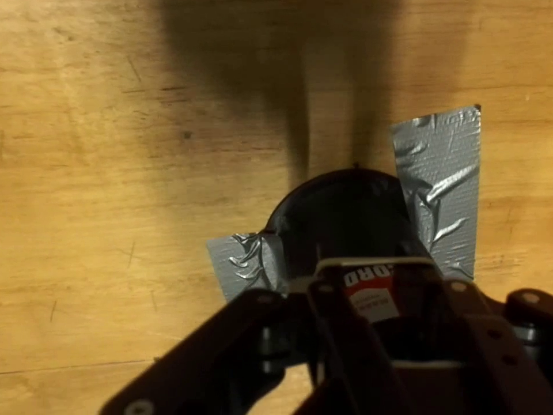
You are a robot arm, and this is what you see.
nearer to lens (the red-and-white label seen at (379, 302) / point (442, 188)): red-and-white label seen at (379, 302)
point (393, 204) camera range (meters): 0.231
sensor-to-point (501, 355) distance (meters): 0.087
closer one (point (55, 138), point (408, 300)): point (408, 300)
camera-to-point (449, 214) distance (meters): 0.255
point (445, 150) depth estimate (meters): 0.234
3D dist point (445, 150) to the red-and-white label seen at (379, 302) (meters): 0.133
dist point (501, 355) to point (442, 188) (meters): 0.172
